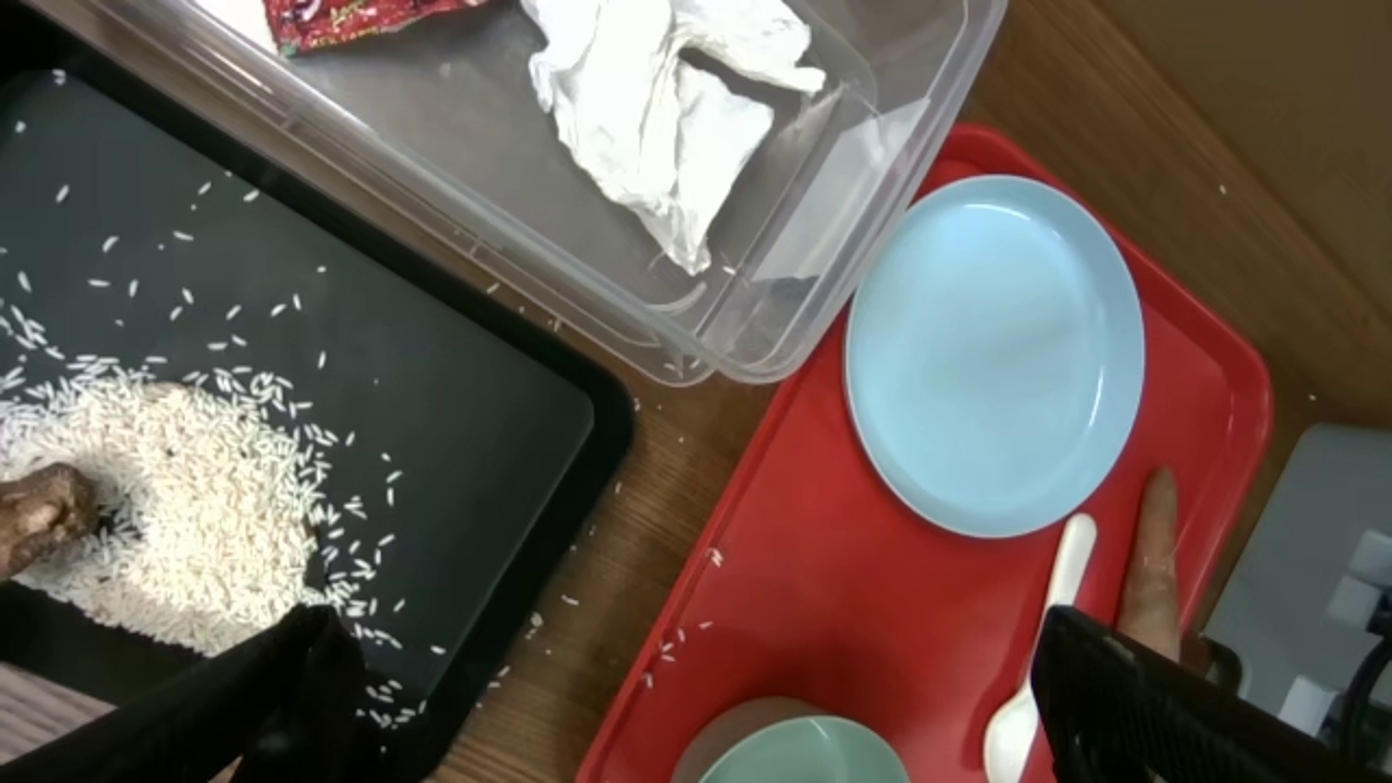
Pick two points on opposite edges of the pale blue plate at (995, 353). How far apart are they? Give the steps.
True size ~ 18.0 cm
Opposite edges: (905, 501), (1089, 216)
Size in pixels = sqrt((1089 - 905)**2 + (501 - 216)**2) = 339 px
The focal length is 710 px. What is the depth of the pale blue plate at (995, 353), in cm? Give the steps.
Depth = focal length * true size / size in pixels = 710 * 18.0 / 339 = 37.7 cm
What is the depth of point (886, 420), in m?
0.357
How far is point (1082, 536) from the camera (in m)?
0.393
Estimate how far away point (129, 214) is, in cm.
26.2
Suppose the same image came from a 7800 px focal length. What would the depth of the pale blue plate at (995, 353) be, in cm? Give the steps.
Depth = focal length * true size / size in pixels = 7800 * 18.0 / 339 = 414.2 cm
